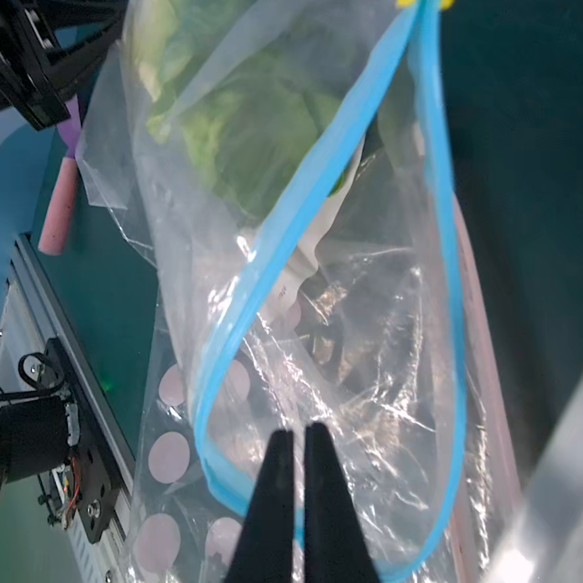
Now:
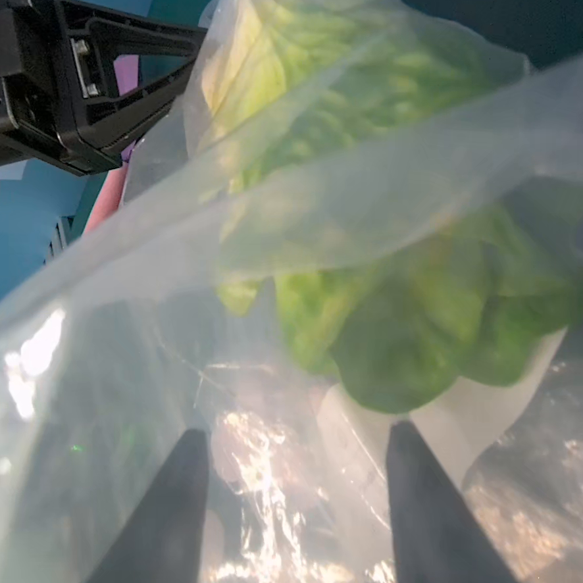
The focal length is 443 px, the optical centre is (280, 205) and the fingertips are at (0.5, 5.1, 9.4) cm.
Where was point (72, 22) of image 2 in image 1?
out of view
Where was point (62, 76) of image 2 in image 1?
[23, 35]
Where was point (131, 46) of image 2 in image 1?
[68, 18]
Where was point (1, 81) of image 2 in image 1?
out of view
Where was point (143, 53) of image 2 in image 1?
[77, 23]
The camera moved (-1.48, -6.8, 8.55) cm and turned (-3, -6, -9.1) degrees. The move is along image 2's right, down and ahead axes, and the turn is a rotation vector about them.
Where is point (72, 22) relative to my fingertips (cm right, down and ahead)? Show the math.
In image 1: out of view, so can't triangulate
Depth ≈ 20.4 cm
Right of the camera ≈ -9.6 cm
Down from the camera ≈ -7.9 cm
From the fingertips = (right, down, depth) - fingertips = (-9.6, -7.9, 20.4) - (0.5, 5.1, 9.4) = (-10.1, -13.0, 11.0) cm
If I closed now, would that point be between the fingertips? no
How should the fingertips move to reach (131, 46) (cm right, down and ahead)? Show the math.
In image 1: (68, 18)
Lens distortion: small, but non-square pixels can throw off triangulation
Depth ≈ 21.2 cm
Right of the camera ≈ -7.1 cm
Down from the camera ≈ -7.1 cm
From the fingertips = (right, down, depth) - fingertips = (-7.1, -7.1, 21.2) - (0.5, 5.1, 9.4) = (-7.6, -12.2, 11.8) cm
If I closed now, would that point be between the fingertips? no
